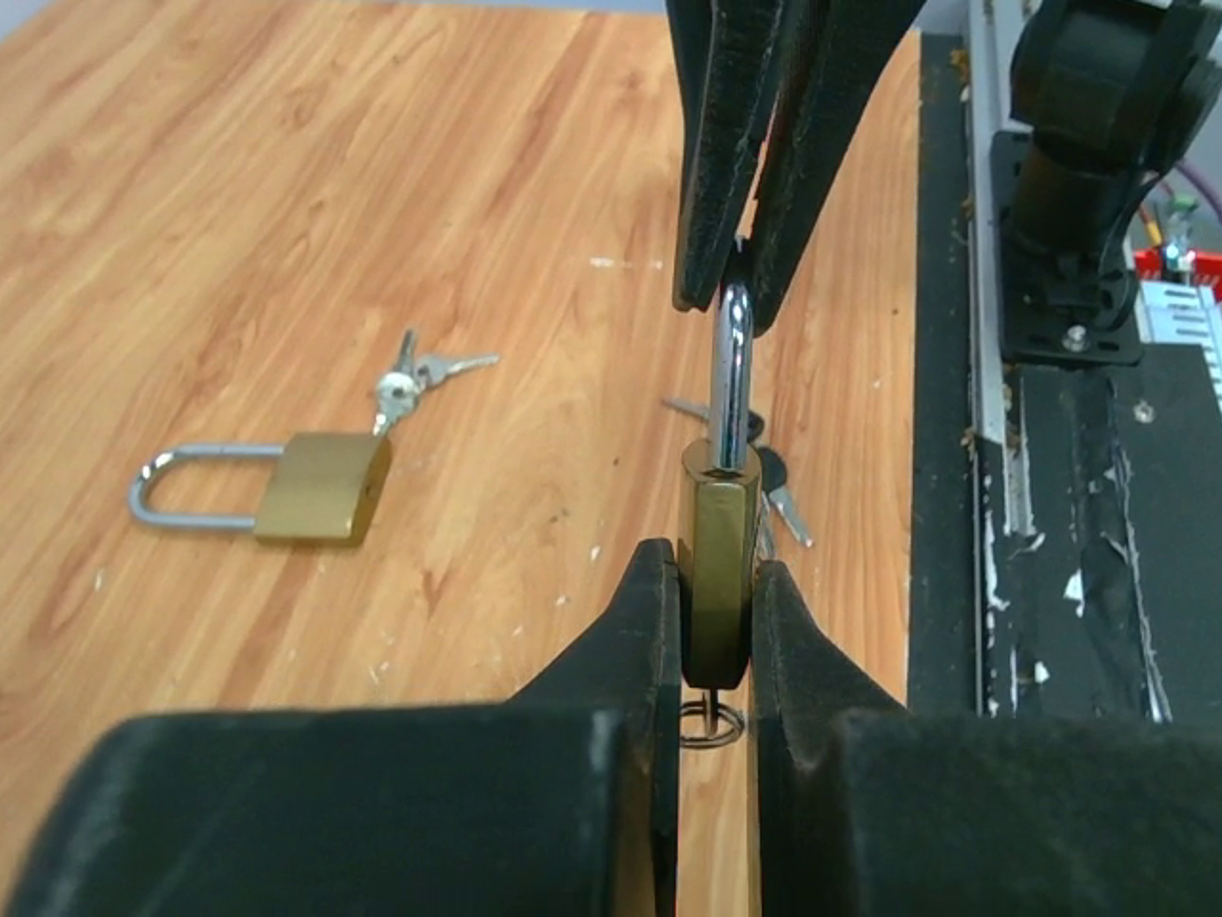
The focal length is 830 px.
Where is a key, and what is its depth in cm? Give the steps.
Pixel: (797, 526)
Opposite edges: (763, 448), (796, 540)
Size in the image = sqrt((796 - 763)^2 + (540 - 448)^2) = 98 px
Real size: about 4.7 cm
Depth = focal length * real size / size in the image = 830 * 4.7 / 98 = 39.8 cm
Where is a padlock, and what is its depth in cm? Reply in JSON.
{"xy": [319, 501], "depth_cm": 36.1}
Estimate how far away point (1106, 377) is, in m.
0.415
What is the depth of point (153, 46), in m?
0.624
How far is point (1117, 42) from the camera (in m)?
0.350
